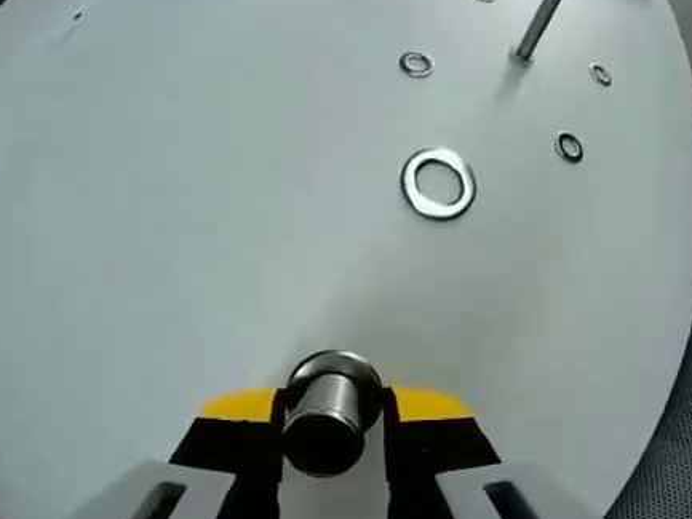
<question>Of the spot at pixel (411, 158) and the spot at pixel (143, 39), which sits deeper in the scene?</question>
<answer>That's the spot at pixel (143, 39).</answer>
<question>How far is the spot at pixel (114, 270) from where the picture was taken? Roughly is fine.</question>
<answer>About 6 in.</answer>
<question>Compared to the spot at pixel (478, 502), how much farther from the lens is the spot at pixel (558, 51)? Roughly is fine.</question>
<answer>Around 5 in deeper.</answer>
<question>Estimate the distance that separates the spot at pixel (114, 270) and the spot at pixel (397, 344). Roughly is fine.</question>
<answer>It comes to 6 in.</answer>
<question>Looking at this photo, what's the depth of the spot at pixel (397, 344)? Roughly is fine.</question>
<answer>Depth: 6 in.</answer>
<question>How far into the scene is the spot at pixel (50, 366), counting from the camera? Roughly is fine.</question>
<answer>Roughly 5 in.</answer>
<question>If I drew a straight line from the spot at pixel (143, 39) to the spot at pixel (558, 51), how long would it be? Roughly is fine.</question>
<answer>They're about 12 in apart.</answer>
